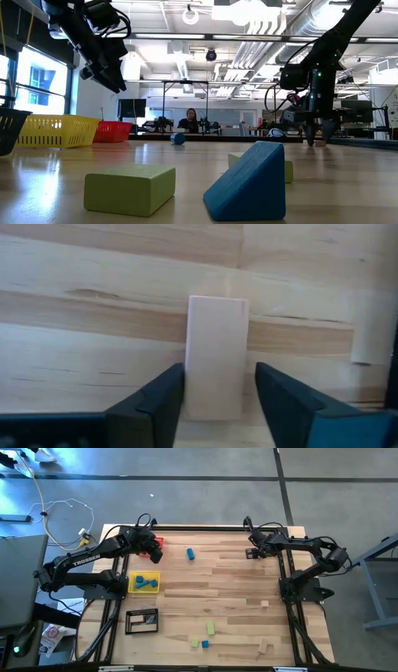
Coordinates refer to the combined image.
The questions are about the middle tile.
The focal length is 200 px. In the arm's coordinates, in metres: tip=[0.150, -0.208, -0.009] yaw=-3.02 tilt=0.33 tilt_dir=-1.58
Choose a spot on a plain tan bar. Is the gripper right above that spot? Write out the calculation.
Plain tan bar: pixel (217, 342)
Spot straight below the gripper: (222, 370)
Offset right in the picture ≈ -0.003 m
Offset up in the picture ≈ 0.015 m
Picture right, in the arm's axes = (cos(yaw), sin(yaw)) = (cos(-3.02), sin(-3.02)) = (-0.993, -0.121)
Picture up, in the arm's axes = (-sin(yaw), cos(yaw)) = (0.121, -0.993)
Move = offset right * picture right + offset up * picture up = -0.003 * (-0.993, -0.121) + 0.015 * (0.121, -0.993) = (0.005, -0.015) m
New position = tip + move = (0.150, -0.208) + (0.005, -0.015) = (0.155, -0.223) m
Distance to move = sqrt(0.005^2 + (-0.015)^2) = 0.016 m
Lined up (within 0.02 m)? 0.016 < 0.02, so yes
